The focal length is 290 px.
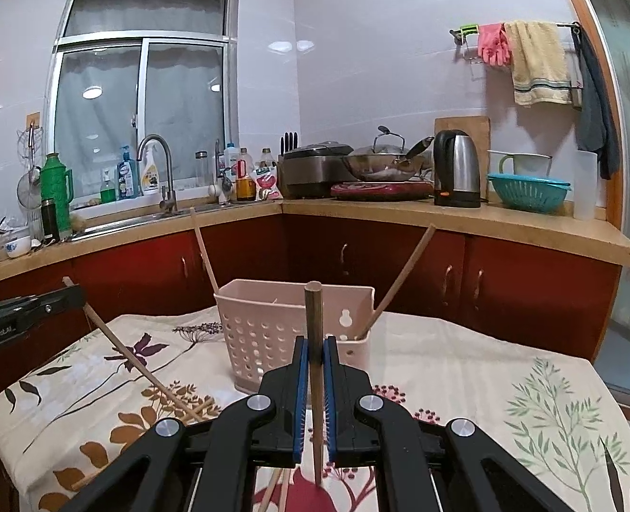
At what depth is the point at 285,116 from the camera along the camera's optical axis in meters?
1.699

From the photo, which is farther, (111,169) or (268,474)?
(111,169)

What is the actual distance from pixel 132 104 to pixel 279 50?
0.983 m

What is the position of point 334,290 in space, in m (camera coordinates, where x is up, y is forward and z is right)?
(-0.040, 0.347, 0.024)

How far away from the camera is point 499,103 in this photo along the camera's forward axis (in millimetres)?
873

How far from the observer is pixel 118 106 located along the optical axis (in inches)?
47.63

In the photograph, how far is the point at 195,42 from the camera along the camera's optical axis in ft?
4.388

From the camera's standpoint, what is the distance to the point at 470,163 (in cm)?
72.6

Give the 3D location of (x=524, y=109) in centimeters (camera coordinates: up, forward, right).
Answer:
(57.5, 80.2, 79.1)

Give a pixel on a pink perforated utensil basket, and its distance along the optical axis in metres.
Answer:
[267,333], 0.321 metres

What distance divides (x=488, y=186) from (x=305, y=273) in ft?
2.553

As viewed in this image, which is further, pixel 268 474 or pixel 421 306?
pixel 421 306

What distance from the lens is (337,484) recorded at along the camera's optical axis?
221mm

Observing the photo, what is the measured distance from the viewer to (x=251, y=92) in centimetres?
152.4

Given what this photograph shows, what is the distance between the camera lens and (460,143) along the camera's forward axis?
714 millimetres

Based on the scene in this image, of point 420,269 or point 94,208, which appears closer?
point 420,269

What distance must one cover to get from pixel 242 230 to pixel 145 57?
4.027ft

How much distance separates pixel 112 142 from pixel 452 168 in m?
1.614
